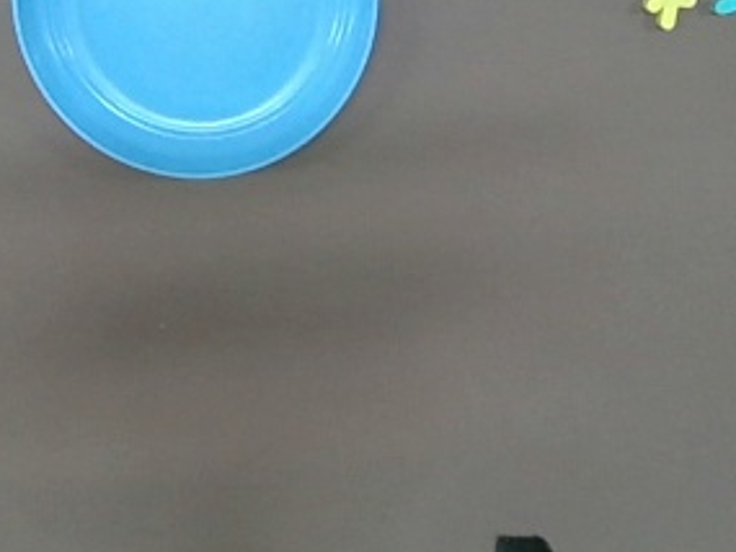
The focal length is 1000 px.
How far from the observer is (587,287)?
0.637 m

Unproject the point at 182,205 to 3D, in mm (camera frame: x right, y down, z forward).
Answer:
(-111, -43, 587)

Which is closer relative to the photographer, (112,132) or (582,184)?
(112,132)

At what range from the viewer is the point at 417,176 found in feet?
1.964

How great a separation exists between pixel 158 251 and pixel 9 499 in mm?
197

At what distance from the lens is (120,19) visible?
1.764ft

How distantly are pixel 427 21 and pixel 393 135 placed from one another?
6.8 centimetres

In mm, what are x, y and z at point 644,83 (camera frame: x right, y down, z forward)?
(160, -114, 596)

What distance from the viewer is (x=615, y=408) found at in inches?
26.34

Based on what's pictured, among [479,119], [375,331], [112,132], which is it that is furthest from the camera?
[375,331]

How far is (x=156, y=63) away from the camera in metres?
0.548

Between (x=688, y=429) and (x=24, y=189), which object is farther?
(x=688, y=429)

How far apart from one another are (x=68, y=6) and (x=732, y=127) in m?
0.394

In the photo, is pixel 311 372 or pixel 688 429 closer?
pixel 311 372

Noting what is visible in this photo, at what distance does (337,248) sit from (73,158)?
0.166 m

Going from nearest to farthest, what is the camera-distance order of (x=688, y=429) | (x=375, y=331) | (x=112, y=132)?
(x=112, y=132) → (x=375, y=331) → (x=688, y=429)

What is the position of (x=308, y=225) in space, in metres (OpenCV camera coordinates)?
(-0.037, -0.031, 0.601)

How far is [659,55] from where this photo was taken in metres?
0.590

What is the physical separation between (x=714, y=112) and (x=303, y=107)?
24.5cm

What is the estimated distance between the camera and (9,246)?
1.915ft

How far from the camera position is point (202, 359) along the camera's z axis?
0.624 m

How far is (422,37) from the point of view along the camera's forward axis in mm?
570

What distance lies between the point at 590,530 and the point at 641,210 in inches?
8.74
